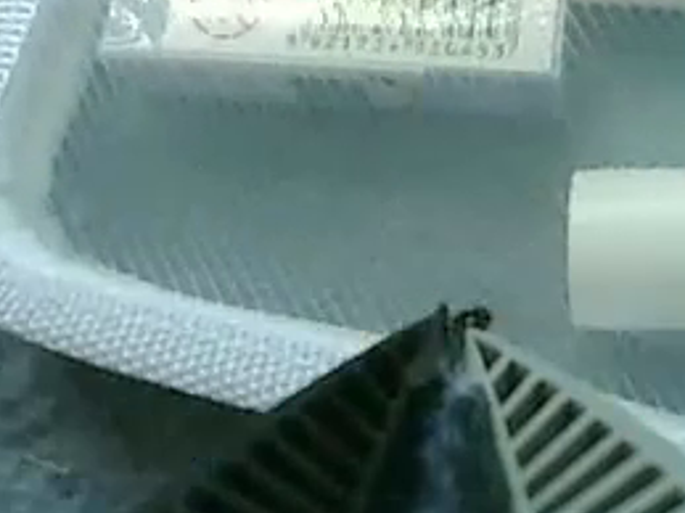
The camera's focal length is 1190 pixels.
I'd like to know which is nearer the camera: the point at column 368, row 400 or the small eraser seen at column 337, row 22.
point at column 368, row 400
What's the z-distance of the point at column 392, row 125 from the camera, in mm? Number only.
166
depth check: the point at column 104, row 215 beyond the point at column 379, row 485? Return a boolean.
true
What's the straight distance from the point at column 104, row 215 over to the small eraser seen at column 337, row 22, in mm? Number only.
44
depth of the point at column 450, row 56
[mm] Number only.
152
